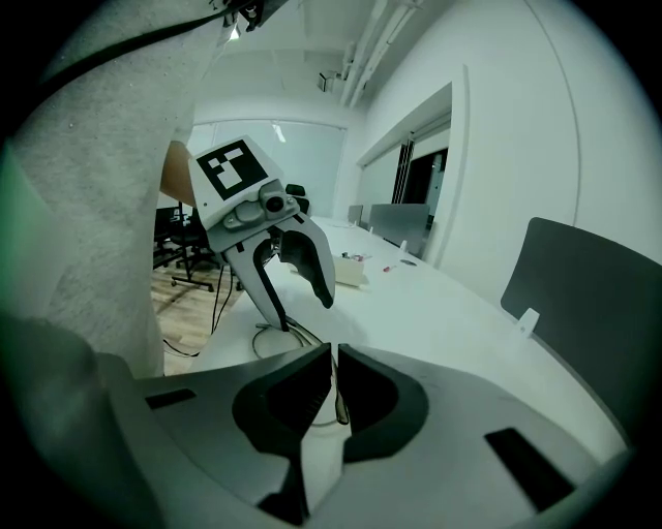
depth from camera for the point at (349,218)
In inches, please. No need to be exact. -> 91in.
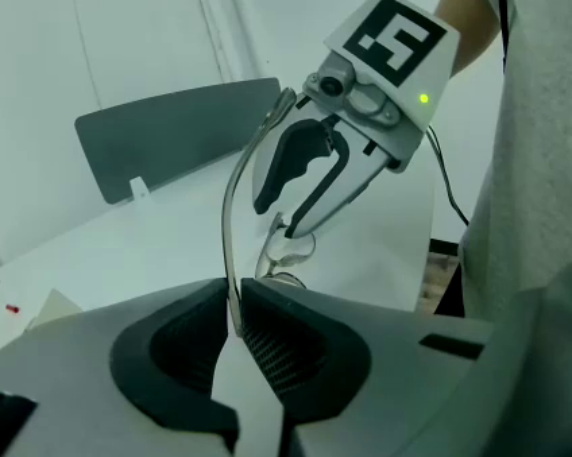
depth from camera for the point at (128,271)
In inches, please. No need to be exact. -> 9in.
